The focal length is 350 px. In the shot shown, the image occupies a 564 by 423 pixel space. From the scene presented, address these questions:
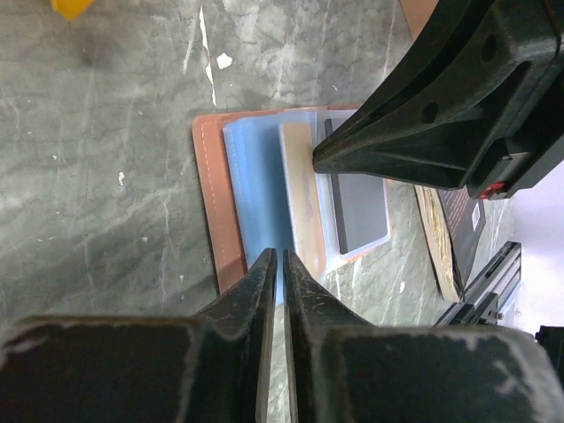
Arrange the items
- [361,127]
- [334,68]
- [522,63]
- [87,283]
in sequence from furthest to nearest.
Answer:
[334,68], [361,127], [87,283], [522,63]

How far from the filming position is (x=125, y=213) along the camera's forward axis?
0.14 meters

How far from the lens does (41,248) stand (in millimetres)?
117

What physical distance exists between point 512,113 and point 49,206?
16.6 cm

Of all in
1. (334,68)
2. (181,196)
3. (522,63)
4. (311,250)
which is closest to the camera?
(522,63)

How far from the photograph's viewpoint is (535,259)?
0.65 meters

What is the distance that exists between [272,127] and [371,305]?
0.17 meters

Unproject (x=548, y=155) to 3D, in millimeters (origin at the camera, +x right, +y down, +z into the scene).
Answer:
(105, -22, 135)

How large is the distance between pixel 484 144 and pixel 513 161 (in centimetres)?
1.5

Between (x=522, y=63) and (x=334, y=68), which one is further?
(x=334, y=68)

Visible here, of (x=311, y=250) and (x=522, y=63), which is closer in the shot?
(x=522, y=63)

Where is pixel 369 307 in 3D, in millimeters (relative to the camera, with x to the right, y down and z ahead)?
(69, 76, 273)

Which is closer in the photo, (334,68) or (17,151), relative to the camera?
(17,151)

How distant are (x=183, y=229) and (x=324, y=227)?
0.09 m

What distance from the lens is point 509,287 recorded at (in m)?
0.61

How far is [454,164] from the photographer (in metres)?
0.17

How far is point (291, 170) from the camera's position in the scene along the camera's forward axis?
179 millimetres

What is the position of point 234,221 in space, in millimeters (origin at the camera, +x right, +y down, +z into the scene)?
(-22, 5, 165)

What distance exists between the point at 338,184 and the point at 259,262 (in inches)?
4.10

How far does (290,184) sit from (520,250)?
0.66m

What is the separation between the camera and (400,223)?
0.30 metres

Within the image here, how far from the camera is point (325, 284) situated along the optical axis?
0.753ft

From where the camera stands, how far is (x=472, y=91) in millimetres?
116
